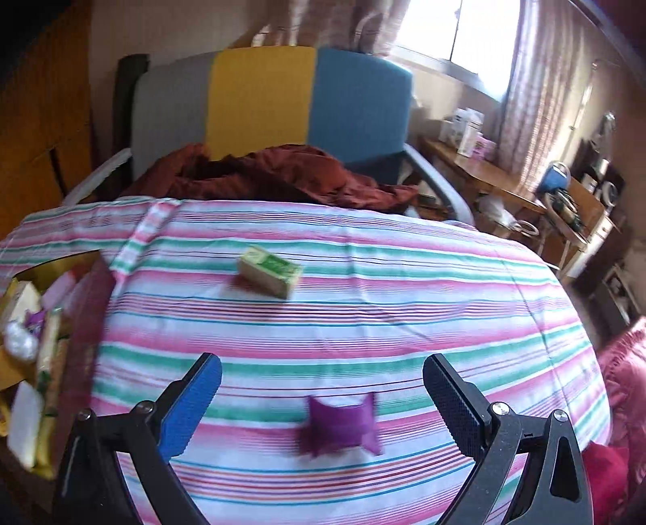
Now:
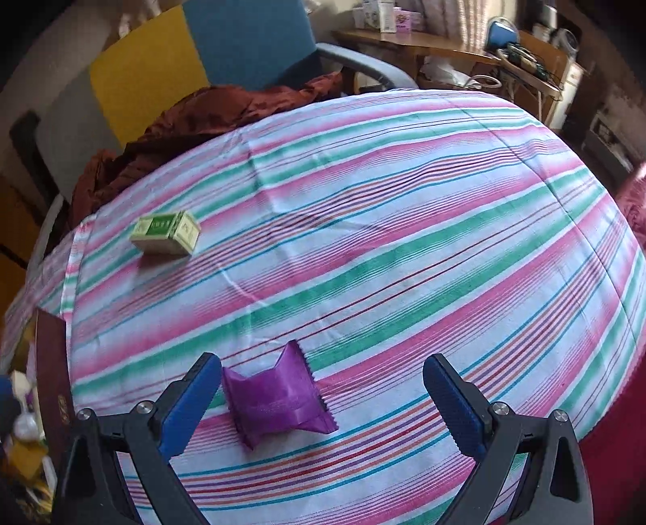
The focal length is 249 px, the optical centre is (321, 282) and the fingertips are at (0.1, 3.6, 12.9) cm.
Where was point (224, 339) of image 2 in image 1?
[307, 375]
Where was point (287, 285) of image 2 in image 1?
[362, 355]
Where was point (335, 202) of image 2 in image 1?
[404, 310]
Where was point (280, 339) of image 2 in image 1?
[350, 389]
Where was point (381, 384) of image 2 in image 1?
[407, 435]
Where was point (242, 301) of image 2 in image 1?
[328, 354]
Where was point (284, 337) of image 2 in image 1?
[354, 388]
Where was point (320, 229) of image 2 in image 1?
[391, 325]
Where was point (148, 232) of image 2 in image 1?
[260, 263]
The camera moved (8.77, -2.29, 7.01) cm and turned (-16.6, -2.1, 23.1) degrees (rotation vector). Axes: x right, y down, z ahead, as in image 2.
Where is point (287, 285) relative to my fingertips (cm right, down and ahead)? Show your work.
In image 1: (362, 355)
Lens distortion: small
With the camera's turn undone = (362, 355) rotated by (16.6, 2.1, -23.1) degrees = (380, 260)
Parallax in x = 380 − 287 = 93 px
Pixels from centre = 380 − 321 = 59 px
Depth = (focal length × move right − pixels from centre × move ahead) / parallax = (249 × 8.77 − 59 × 7.01) / 93 = (2183.73 − 413.59) / 93 = 1770.14 / 93 = 19.0 cm
Right of the camera = (x − centre x) × depth / focal length = (287 − 321) × 19.0 / 249 = -2.6 cm
Down from the camera = (y − centre y) × depth / focal length = (285 − 282) × 19.0 / 249 = 0.2 cm
Offset = (right, down, depth) − fingertips = (-2.6, 0.2, 19.0) − (0.1, 3.6, 12.9) = (-2.7, -3.4, 6.1) cm
Between the fingers? no
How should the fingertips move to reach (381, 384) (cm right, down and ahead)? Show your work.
In image 1: (407, 435)
Lens distortion: too large to triangulate
Depth by eye ≈ 14.2 cm
Right of the camera ≈ 3.7 cm
Down from the camera ≈ 6.3 cm
Offset = (right, down, depth) − fingertips = (3.7, 6.3, 14.2) − (0.1, 3.6, 12.9) = (3.6, 2.7, 1.3) cm
Between the fingers? no
